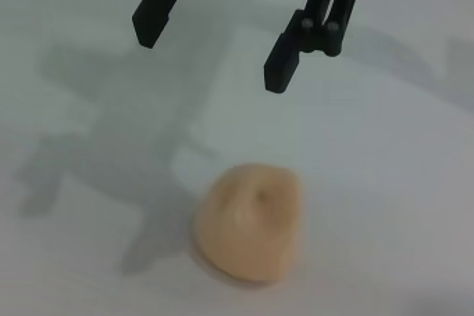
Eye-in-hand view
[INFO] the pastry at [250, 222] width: 5.5 centimetres
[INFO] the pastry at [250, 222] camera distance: 41.7 centimetres
